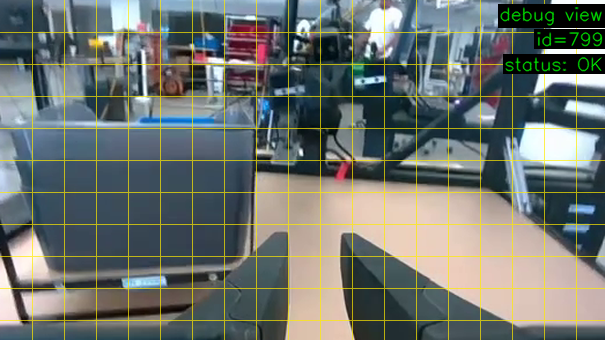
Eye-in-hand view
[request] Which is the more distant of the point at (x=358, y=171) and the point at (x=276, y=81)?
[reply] the point at (x=358, y=171)
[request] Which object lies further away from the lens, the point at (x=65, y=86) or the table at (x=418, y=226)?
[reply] the point at (x=65, y=86)
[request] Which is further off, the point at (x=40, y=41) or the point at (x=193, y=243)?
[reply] the point at (x=40, y=41)
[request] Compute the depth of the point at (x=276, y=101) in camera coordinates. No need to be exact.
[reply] 615 mm
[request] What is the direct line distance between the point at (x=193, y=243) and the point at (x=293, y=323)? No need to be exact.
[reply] 125 mm
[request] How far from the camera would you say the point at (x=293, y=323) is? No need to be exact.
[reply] 358 mm
